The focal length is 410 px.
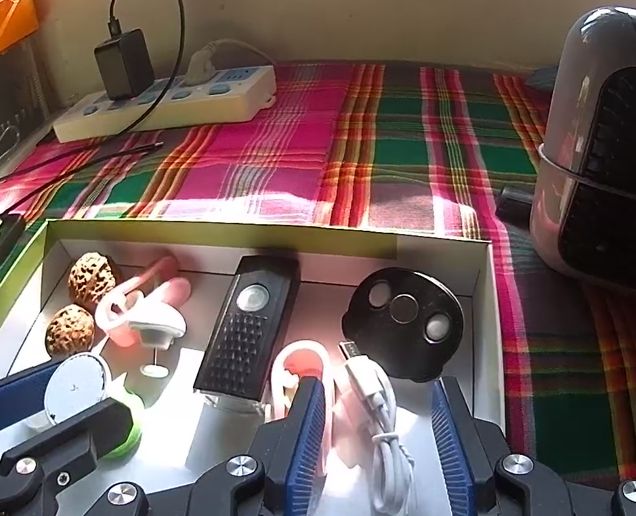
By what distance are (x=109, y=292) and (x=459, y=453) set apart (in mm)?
168

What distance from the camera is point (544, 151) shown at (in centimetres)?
15.3

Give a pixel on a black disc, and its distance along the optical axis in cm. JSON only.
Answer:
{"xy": [404, 323], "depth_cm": 14.5}

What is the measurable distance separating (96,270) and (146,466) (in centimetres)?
9.7

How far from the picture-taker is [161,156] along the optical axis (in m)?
0.30

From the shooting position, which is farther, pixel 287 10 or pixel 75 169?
pixel 287 10

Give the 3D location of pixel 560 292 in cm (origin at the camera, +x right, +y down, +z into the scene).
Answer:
(11.7, 1.5, 17.0)

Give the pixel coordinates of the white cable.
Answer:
(388, 438)

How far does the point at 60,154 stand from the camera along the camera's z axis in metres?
0.36

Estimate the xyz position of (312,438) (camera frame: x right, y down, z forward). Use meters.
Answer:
(-0.002, 0.046, 0.097)

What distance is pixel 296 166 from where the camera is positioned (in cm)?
26.7

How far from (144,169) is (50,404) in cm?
21.2

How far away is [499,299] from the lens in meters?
0.17

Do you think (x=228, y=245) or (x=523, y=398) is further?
(x=228, y=245)

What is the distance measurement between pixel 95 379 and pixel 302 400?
0.09 meters

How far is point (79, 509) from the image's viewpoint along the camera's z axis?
4.84 inches

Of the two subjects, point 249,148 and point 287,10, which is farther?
point 287,10

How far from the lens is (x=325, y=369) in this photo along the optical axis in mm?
140

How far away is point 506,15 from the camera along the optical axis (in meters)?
0.33

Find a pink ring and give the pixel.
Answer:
[302, 366]
